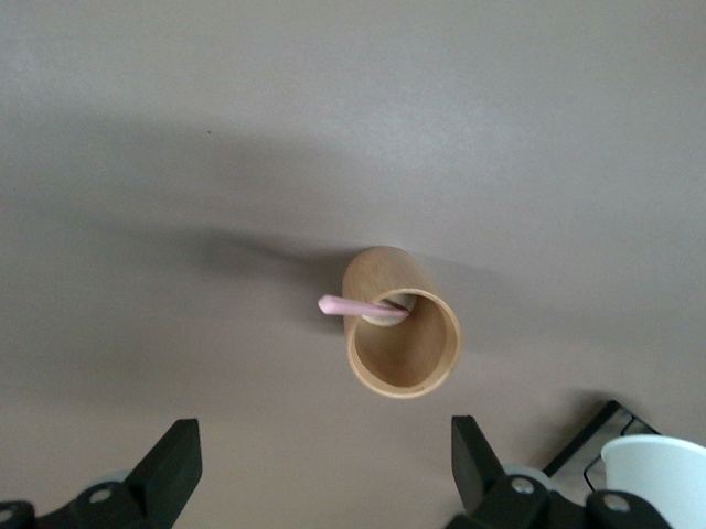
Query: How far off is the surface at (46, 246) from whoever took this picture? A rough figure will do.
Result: 38 centimeters
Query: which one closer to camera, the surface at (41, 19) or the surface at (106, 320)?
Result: the surface at (41, 19)
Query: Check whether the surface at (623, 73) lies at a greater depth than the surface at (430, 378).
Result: yep
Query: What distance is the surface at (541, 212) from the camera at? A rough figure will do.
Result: 39 centimeters
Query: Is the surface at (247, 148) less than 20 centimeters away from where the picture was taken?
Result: nope
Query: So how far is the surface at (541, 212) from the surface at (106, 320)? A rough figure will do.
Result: 42 centimeters
